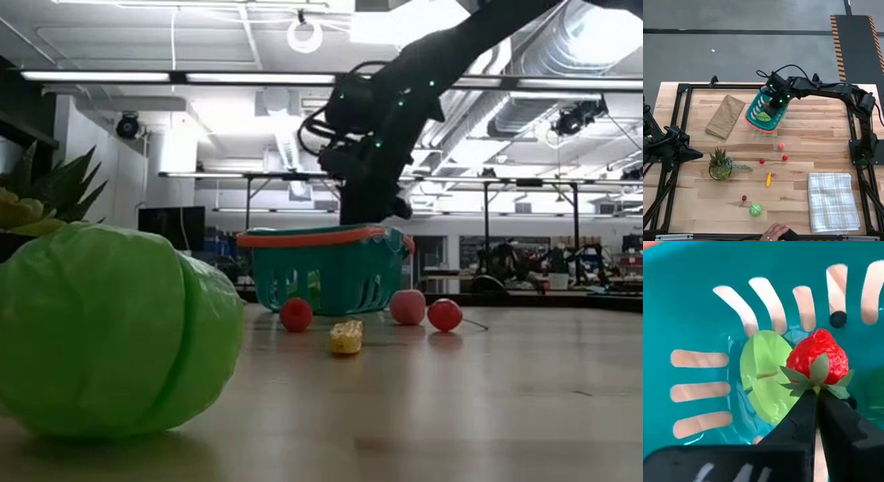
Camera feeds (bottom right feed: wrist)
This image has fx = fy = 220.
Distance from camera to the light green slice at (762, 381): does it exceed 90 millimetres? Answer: yes
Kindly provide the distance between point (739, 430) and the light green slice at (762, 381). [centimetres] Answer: 7.4 centimetres or so.
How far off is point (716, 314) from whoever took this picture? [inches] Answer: About 7.0 inches.
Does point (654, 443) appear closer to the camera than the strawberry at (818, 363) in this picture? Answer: no
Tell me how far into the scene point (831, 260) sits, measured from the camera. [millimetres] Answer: 121 millimetres or so.
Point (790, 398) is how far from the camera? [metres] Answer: It's about 0.145 metres away.
